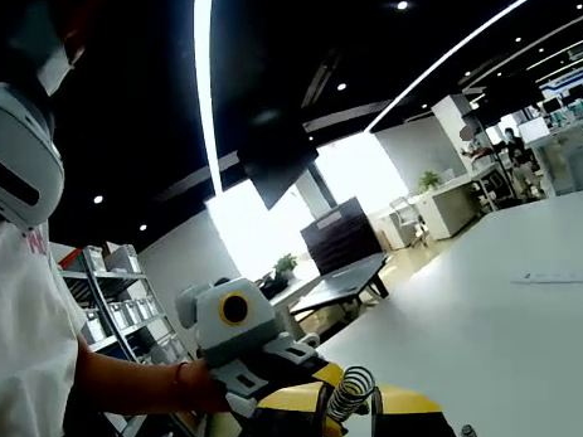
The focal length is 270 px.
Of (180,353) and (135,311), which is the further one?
(180,353)

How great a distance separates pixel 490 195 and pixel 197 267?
4.668 m

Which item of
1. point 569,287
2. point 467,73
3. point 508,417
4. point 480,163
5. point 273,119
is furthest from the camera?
point 467,73

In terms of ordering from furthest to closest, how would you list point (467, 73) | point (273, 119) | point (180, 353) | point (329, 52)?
point (467, 73), point (329, 52), point (180, 353), point (273, 119)

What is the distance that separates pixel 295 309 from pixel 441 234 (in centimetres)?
341.7

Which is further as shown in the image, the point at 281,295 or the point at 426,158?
the point at 426,158

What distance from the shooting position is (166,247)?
154.83 inches

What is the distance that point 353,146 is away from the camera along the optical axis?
16.465ft

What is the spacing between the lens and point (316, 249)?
1109mm

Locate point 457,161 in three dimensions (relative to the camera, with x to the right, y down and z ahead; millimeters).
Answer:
(3692, -1442, 5175)

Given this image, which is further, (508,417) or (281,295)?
(281,295)

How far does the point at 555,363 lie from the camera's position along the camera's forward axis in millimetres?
177

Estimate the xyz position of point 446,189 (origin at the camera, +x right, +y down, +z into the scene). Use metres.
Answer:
(2.114, -0.469, 3.259)

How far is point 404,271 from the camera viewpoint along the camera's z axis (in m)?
3.235

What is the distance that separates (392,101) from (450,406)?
199.24 inches

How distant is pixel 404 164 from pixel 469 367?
5.254 meters

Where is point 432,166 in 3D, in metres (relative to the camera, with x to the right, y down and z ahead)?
(2.918, -1.192, 5.047)

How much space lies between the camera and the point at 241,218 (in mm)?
4229

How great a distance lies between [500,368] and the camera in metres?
0.251

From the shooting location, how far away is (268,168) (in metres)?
1.098

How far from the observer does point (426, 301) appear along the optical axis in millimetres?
616

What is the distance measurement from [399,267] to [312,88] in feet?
9.627

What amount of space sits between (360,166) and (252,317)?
5015 millimetres
